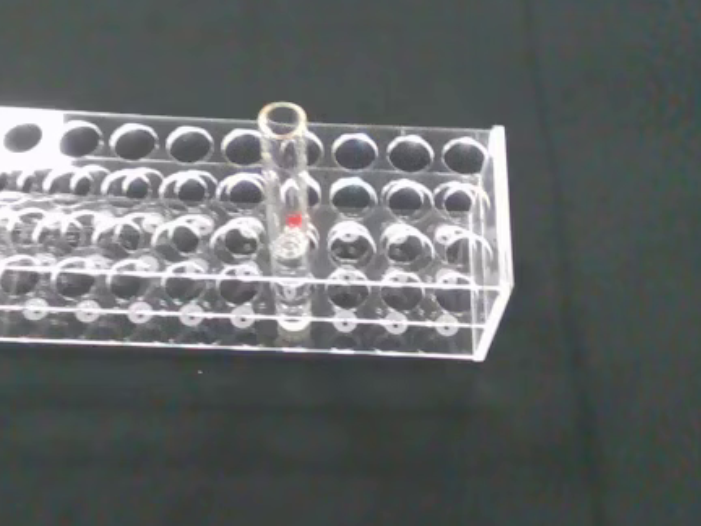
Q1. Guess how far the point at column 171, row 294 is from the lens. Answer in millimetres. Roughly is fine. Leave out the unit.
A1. 443

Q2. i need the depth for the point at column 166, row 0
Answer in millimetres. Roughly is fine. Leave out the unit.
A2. 565

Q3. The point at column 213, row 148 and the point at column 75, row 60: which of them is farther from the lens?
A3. point at column 75, row 60

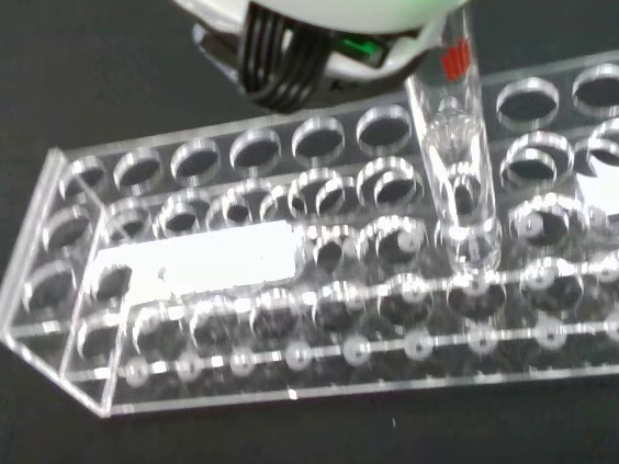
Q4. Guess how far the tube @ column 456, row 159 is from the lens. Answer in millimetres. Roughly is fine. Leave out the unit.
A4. 172

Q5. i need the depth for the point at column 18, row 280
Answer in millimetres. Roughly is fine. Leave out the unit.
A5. 241

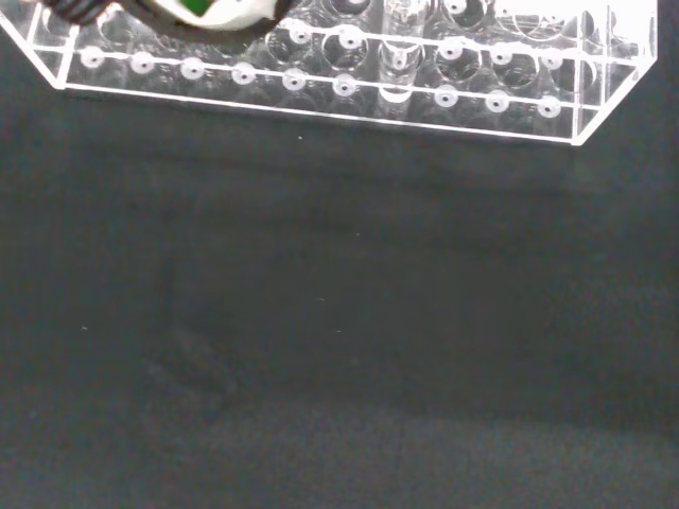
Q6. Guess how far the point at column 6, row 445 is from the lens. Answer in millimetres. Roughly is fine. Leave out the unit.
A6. 268

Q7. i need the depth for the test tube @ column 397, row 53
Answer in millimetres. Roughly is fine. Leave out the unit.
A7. 264

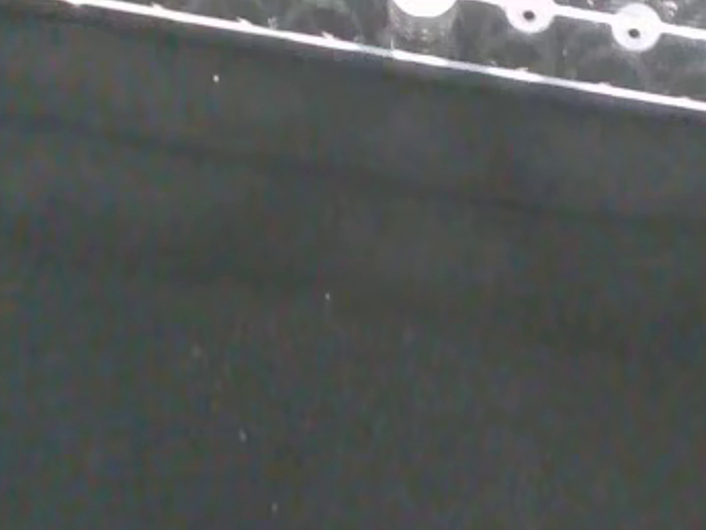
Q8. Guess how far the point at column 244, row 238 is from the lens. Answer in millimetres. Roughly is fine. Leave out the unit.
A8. 268

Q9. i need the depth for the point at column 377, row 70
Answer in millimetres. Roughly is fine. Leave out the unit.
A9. 278

